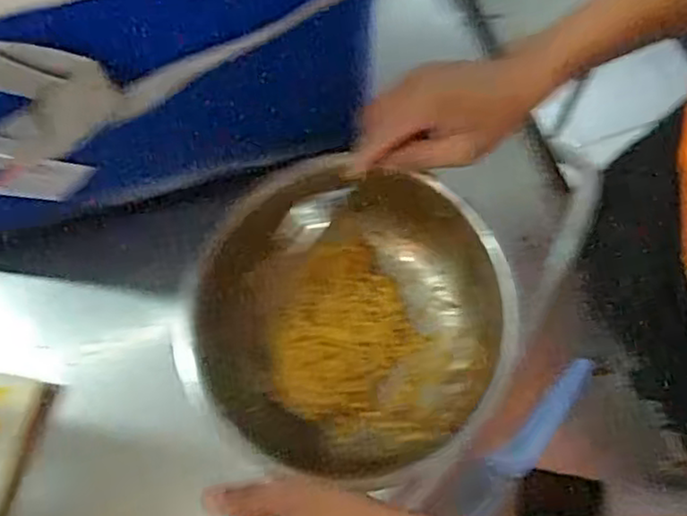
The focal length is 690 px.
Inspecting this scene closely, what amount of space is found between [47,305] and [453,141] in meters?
0.430

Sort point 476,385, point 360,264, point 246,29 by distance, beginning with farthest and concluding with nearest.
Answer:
point 360,264 → point 476,385 → point 246,29

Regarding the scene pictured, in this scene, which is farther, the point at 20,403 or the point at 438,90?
the point at 20,403

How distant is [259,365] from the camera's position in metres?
0.634

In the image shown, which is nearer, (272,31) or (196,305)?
(272,31)

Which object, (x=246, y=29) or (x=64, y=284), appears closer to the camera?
(x=246, y=29)

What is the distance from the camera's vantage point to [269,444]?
608 millimetres

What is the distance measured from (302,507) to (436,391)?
20.9 cm

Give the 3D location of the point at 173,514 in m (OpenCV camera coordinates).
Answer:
(-0.192, 0.292, 0.824)

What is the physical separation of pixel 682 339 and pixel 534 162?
9.00 inches

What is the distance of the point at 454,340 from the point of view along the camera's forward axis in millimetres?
644

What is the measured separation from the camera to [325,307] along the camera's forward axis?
25.86 inches

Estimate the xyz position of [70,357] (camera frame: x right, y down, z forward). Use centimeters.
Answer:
(-25.8, 9.4, 68.4)

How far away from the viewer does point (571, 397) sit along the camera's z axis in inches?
24.33

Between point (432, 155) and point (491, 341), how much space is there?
19.9 centimetres

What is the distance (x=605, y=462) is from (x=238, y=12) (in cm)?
48.9

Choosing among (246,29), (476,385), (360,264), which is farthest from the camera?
(360,264)

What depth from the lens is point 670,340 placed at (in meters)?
0.628

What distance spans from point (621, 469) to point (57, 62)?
55.8cm

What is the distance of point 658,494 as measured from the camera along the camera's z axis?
1.919 feet

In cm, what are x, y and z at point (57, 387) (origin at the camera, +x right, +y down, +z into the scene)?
(-26.5, 11.9, 67.5)

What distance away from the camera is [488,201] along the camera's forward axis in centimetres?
71.0

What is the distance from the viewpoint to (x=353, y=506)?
1.460 feet
